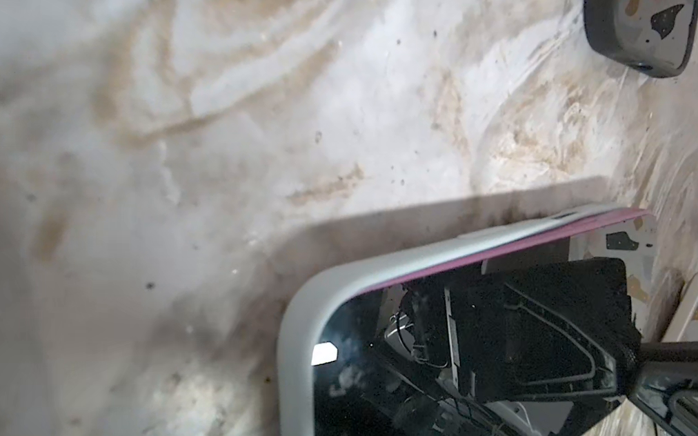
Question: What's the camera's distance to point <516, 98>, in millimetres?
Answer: 130

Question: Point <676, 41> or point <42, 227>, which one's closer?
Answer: point <42, 227>

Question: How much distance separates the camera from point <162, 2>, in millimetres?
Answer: 71

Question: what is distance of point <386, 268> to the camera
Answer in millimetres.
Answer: 92

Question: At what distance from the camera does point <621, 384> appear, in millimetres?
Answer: 150

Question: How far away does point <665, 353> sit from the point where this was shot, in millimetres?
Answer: 165

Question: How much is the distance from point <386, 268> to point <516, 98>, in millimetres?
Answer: 68

